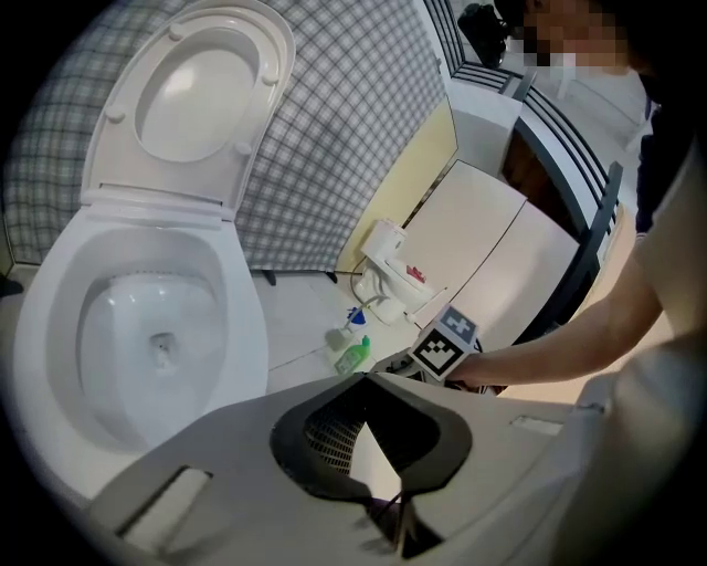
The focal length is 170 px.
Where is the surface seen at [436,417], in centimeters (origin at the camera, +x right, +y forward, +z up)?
(3.0, 4.9, -4.9)

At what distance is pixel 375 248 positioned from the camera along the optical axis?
1.228 metres

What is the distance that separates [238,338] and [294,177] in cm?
74.3

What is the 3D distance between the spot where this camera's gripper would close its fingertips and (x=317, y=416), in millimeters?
55

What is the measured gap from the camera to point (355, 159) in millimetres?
788

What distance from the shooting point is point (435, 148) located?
43.89 inches

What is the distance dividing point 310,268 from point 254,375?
1.044 m

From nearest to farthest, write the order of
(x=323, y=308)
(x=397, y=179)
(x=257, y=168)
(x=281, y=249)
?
(x=257, y=168)
(x=281, y=249)
(x=323, y=308)
(x=397, y=179)

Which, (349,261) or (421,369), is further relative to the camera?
(349,261)

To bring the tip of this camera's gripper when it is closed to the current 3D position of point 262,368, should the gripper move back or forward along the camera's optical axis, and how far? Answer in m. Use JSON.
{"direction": "forward", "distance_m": 0.055}

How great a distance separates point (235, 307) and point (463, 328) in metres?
0.314

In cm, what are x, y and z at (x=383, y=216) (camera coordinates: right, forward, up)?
(22.4, 131.8, 56.3)

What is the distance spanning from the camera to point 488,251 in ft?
4.270

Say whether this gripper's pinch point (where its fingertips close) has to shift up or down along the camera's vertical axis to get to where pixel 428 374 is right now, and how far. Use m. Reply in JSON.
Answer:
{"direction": "down", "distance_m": 0.077}

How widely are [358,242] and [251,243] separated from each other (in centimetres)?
81.5

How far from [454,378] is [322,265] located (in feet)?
3.669

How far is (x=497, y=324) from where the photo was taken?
1.236 metres

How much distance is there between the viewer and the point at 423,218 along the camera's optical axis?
1616 mm

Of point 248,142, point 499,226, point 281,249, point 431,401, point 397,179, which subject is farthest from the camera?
point 499,226

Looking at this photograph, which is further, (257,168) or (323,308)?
(323,308)

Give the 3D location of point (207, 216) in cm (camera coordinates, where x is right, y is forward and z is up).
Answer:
(-33.8, 28.9, 15.4)

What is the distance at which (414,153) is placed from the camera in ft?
3.334

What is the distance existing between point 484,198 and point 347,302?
1.657 metres

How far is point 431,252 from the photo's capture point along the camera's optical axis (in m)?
1.576

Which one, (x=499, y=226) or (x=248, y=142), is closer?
(x=248, y=142)

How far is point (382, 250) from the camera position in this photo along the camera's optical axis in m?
1.211

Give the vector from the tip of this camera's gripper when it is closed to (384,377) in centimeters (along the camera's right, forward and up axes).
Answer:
(1.0, -1.0, -0.7)
